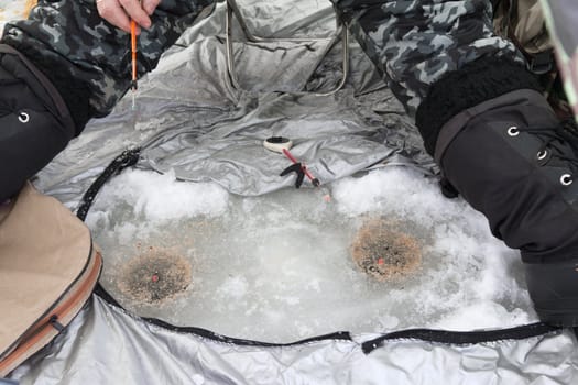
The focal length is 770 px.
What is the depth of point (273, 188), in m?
1.405
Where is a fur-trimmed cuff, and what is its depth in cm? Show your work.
Location: (468, 92)
Endpoints: (415, 122), (519, 64)
Span in the image = sqrt((519 - 415)^2 + (122 - 64)^2) = 119 px
True span ≈ 19.0 cm
Depth = focal length * true span / span in the image = 770 * 19.0 / 119 = 122.9 cm
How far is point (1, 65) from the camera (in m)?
1.254
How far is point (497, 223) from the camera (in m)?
1.180
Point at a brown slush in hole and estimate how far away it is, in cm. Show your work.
Location: (154, 276)
Endpoints: (118, 283), (191, 268)
Span in the image = sqrt((191 - 118)^2 + (283 - 268)^2) = 75 px
True span ≈ 12.3 cm
Depth = focal length * true span / span in the image = 770 * 12.3 / 75 = 126.3 cm
